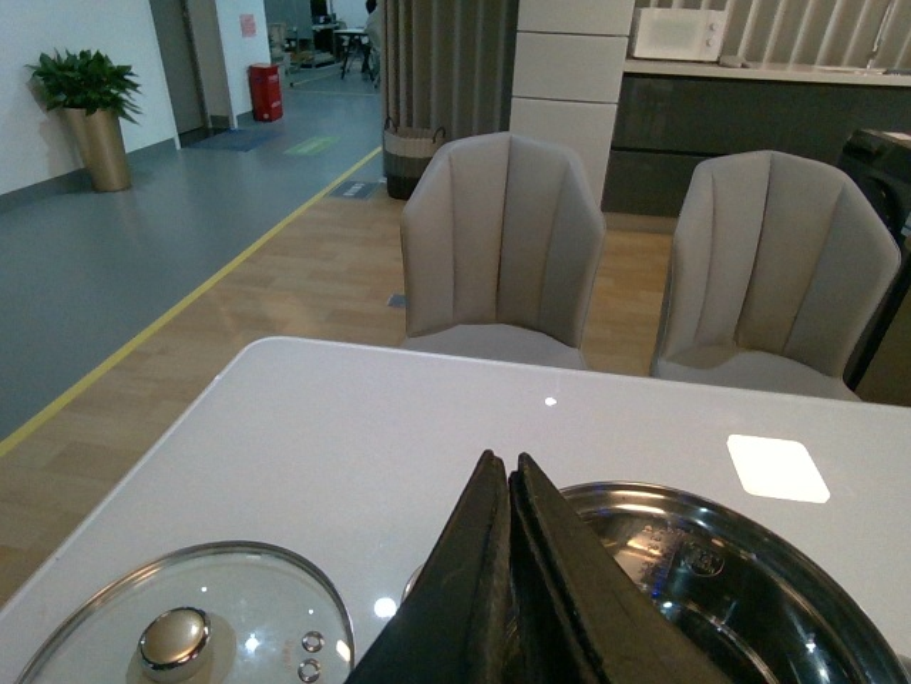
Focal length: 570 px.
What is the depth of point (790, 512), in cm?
59.0
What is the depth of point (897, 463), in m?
0.653
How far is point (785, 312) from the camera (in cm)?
137.5
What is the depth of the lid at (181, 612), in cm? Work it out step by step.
Real size ~ 21.9 cm
Edges: (76, 612), (346, 612)
Size in pixels = 346 - 76 = 270 px
Distance from the camera = focal length * real size / size in pixels = 570 * 21.9 / 270 = 46.2 cm
